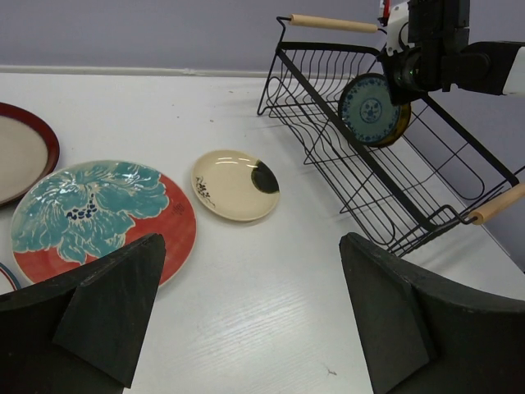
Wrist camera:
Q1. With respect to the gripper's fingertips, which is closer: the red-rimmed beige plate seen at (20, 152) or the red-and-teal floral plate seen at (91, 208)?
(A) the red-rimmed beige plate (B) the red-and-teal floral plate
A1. B

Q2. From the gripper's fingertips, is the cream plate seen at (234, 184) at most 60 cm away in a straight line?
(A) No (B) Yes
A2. B

